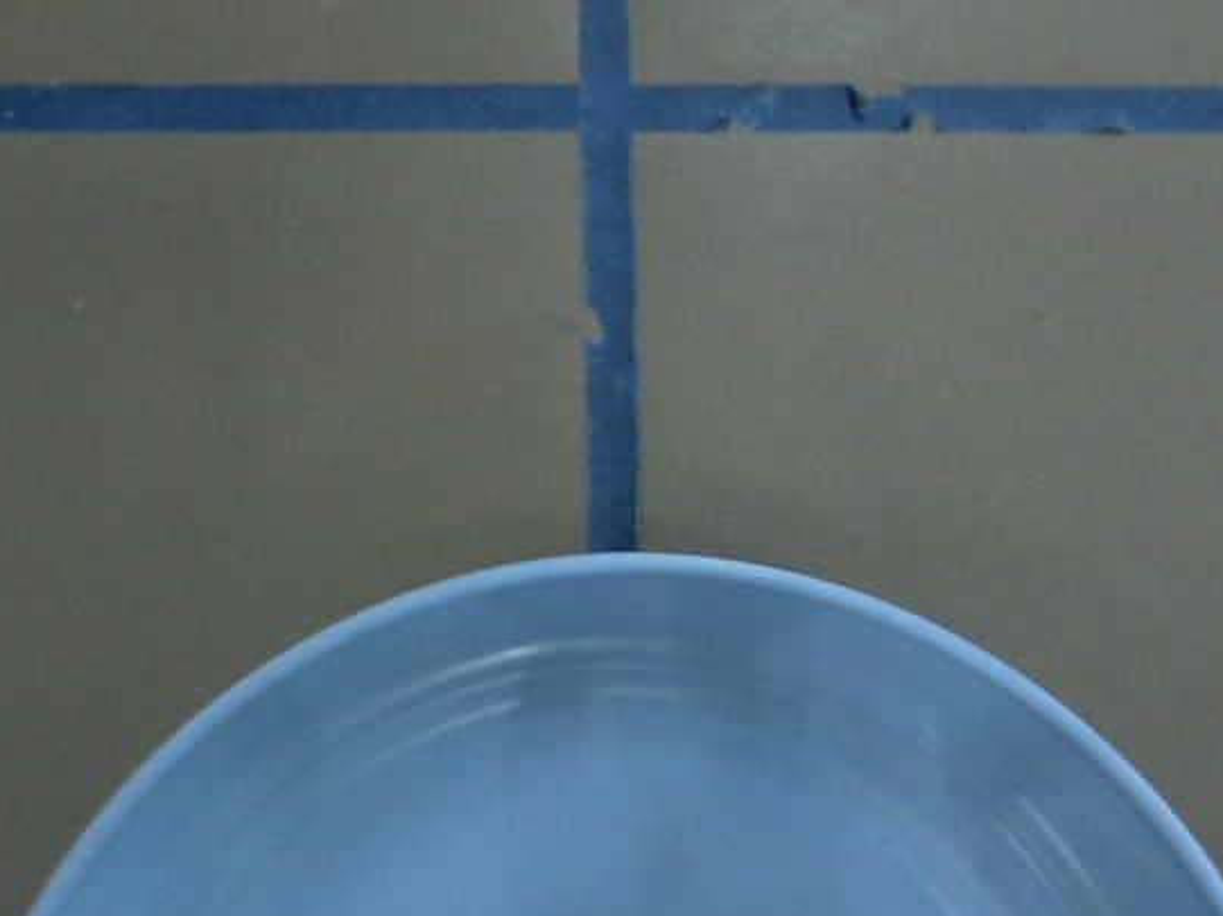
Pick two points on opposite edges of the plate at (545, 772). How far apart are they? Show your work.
True span ≈ 15.9 cm
Edges: (96, 819), (1178, 819)
Apparent span = 1178 - 96 = 1082 px
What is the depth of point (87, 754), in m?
0.179
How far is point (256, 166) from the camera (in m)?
0.197
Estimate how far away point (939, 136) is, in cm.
20.0
